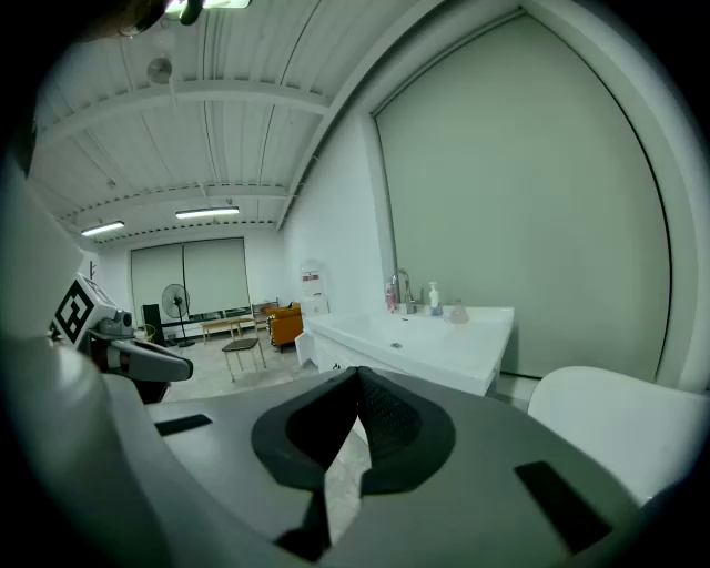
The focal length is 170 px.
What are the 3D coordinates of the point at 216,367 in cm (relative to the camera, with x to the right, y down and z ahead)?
(-206.4, 124.4, 189.3)

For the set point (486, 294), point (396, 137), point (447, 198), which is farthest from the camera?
point (396, 137)

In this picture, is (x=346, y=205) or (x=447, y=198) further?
(x=346, y=205)

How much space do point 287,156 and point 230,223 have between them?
10.929ft

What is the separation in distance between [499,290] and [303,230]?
2711 mm

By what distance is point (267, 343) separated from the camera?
9.843ft

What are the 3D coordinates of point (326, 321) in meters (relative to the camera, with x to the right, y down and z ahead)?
(-0.187, 0.234, 1.021)

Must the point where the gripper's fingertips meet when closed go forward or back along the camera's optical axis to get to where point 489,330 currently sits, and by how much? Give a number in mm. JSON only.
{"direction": "forward", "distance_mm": 385}

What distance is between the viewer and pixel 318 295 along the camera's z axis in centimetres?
205.4

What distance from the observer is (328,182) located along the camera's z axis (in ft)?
5.68

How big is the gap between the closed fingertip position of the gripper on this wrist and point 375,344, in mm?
444

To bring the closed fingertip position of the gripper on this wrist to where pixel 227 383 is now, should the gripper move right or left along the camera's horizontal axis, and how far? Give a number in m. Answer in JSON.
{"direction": "left", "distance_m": 1.527}

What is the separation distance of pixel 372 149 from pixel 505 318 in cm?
150.2

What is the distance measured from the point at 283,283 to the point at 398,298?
4.25 metres

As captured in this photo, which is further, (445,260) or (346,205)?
(346,205)

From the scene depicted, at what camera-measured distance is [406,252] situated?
1164 millimetres

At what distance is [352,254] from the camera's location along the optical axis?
1473 millimetres

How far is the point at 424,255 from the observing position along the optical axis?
104.2 centimetres

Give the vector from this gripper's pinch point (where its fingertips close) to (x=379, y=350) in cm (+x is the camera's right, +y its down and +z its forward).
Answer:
(7.8, 14.9, 38.2)

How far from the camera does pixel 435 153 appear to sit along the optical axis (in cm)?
84.3

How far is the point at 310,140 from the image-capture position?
70.86 inches

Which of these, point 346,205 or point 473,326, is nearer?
point 473,326

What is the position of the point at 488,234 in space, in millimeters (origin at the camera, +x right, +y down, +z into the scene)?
(658, -245, 691)

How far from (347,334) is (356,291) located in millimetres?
828

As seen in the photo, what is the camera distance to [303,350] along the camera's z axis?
1.99 meters

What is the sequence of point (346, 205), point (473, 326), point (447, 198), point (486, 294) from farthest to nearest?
point (346, 205) → point (447, 198) → point (486, 294) → point (473, 326)

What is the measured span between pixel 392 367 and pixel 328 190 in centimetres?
188.3
